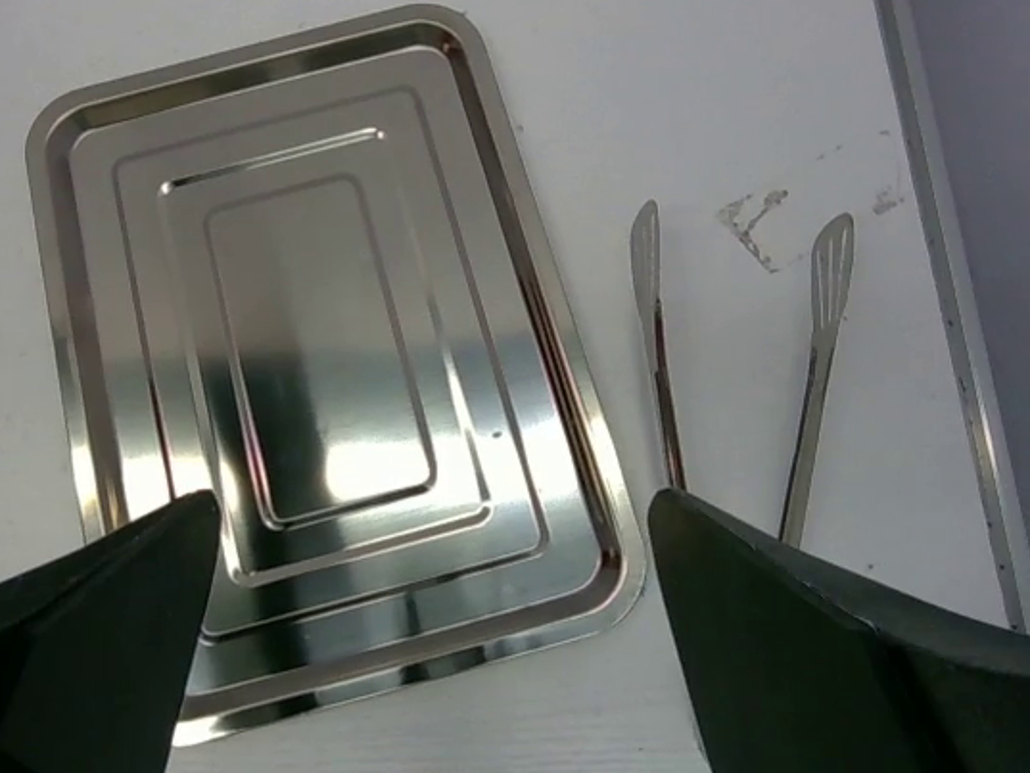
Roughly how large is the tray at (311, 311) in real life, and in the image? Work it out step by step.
Actual span ≈ 35.0 cm
Edges: (224, 55), (405, 683)
Span in the image = sqrt((405 - 224)^2 + (683 - 55)^2) = 654 px
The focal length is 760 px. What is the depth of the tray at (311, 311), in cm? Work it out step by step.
Distance from the camera = focal length * actual span / span in the image = 760 * 35.0 / 654 = 40.7 cm
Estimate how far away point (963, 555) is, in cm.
35.9
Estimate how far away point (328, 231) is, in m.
0.40
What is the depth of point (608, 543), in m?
0.36
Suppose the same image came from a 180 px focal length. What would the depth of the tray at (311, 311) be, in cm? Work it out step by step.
Distance from the camera = focal length * actual span / span in the image = 180 * 35.0 / 654 = 9.6 cm
